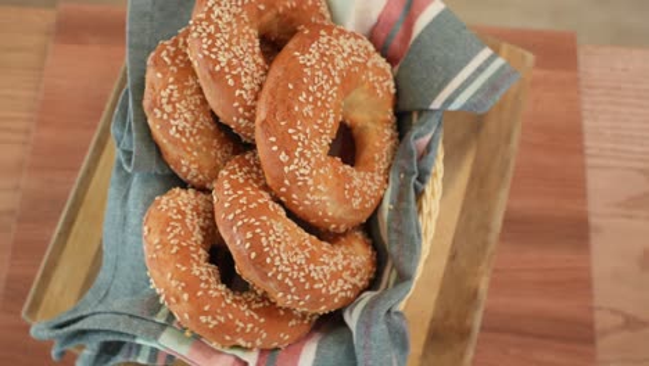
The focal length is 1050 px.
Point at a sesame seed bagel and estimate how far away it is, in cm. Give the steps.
Location: (314, 122)
Opposite edges: (325, 25), (330, 230)
Span in pixels = √((330 − 325)² + (230 − 25)²) = 205 px
Real span ≈ 11.0 cm
Distance from the camera = focal length × real span ÷ span in pixels = 1050 × 11.0 ÷ 205 = 56.3 cm
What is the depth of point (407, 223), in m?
0.570
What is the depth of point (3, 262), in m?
0.701
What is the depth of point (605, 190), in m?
0.718
